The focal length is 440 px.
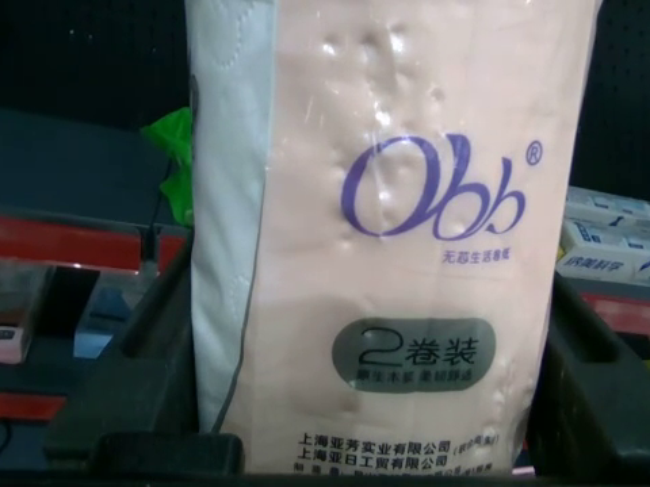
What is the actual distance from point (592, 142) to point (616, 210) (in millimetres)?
247

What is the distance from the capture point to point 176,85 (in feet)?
1.722

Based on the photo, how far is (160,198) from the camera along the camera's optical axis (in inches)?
16.54

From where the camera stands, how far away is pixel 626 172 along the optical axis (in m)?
0.717

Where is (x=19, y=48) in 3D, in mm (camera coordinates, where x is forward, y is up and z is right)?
(487, 219, -342)

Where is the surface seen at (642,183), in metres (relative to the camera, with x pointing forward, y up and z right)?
(0.730, 0.098, 0.514)

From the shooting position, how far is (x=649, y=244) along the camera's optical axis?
0.461 m

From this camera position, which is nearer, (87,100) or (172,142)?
(172,142)

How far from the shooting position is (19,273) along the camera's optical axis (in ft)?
2.353

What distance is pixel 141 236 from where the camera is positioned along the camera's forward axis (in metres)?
0.376

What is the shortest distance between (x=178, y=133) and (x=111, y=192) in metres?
0.135

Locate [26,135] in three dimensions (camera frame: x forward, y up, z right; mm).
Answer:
(430, 106, -295)

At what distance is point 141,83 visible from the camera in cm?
51.4

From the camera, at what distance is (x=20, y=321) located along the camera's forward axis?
2.232ft

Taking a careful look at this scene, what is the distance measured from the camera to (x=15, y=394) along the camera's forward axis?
25.53 inches

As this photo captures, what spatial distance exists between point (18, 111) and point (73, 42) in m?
0.115

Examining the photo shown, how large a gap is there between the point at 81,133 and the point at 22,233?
14.2 cm

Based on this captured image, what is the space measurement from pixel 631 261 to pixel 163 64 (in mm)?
566

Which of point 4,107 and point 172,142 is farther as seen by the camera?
point 4,107

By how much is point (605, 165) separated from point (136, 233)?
27.42 inches

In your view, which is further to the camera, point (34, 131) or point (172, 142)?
point (34, 131)
